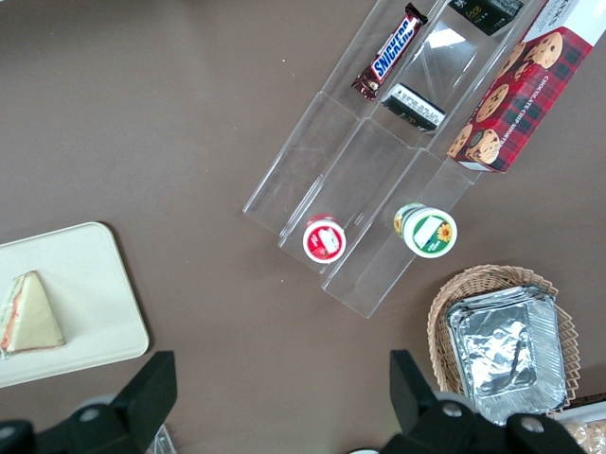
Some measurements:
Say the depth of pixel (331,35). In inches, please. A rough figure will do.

Roughly 23 in

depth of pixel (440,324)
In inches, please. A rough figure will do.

Roughly 25 in

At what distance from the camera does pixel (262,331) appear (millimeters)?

Roughly 656 mm

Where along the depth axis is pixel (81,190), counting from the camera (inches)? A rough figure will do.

Roughly 24 in

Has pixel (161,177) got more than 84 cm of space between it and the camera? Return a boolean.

False

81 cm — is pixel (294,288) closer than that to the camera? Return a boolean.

True

